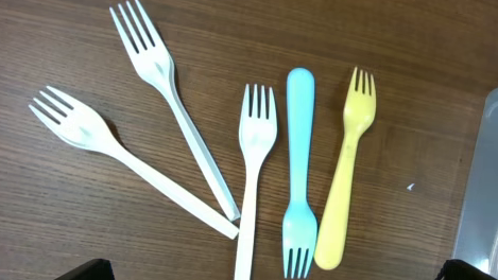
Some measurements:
Where, right or left, would the yellow plastic fork @ (360, 101) be in a left-right mirrored copy of the picture?

left

If the camera pans left, will the yellow plastic fork @ (360, 101) drift toward the middle of the frame?

no

